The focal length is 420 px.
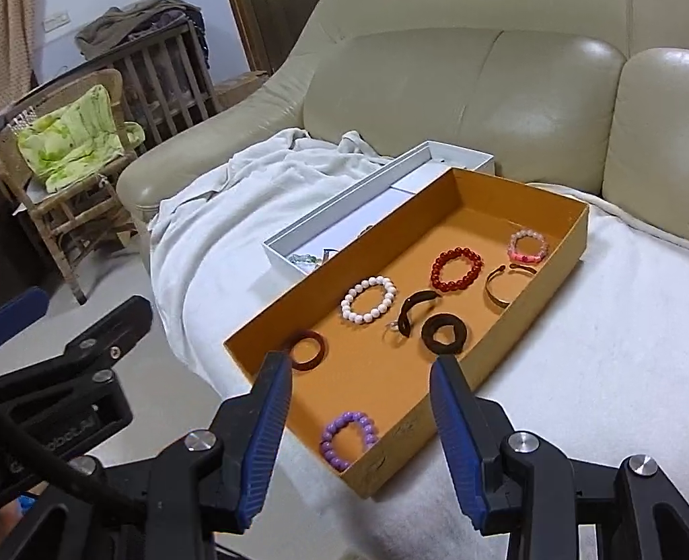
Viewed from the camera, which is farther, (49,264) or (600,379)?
(49,264)

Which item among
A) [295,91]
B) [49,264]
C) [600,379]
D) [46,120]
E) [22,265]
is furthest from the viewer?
[49,264]

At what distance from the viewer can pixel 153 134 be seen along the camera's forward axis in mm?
1866

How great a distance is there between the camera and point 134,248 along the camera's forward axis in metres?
1.692

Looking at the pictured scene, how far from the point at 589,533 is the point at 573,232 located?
0.932 feet

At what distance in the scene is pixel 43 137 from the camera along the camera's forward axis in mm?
1352

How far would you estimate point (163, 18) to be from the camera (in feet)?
5.224

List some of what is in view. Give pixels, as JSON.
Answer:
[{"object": "purple bracelet", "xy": [346, 432]}]

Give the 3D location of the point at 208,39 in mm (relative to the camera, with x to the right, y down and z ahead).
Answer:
(-956, -1639, 2389)

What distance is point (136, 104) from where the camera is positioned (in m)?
1.750

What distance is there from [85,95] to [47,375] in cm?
183.4

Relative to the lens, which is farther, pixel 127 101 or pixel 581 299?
pixel 127 101

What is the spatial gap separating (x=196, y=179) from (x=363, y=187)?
0.430m

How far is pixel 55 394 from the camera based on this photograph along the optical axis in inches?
4.28

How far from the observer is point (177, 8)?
5.474ft

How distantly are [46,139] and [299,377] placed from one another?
1699mm

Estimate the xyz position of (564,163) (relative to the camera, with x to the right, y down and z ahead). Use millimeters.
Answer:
(326, -169, 531)

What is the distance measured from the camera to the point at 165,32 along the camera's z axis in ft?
5.343
